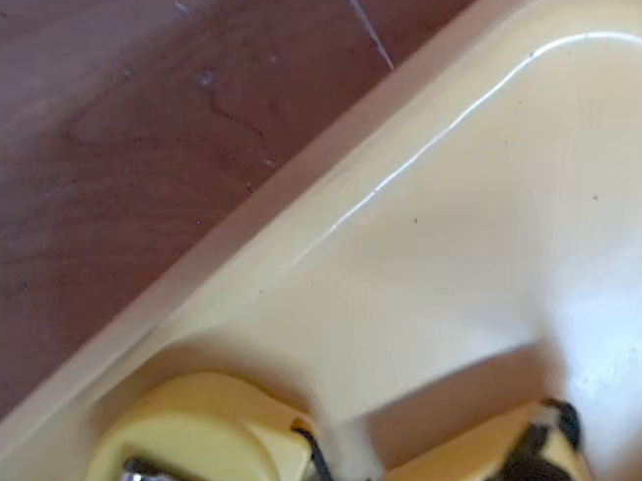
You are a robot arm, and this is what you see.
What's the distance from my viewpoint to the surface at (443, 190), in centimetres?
18.6 cm
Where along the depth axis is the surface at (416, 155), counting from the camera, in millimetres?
184 mm
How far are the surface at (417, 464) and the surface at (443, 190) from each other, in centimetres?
7.4 cm
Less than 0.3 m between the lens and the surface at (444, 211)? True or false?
True
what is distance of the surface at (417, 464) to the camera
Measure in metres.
0.201 m
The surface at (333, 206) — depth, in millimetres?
194 mm
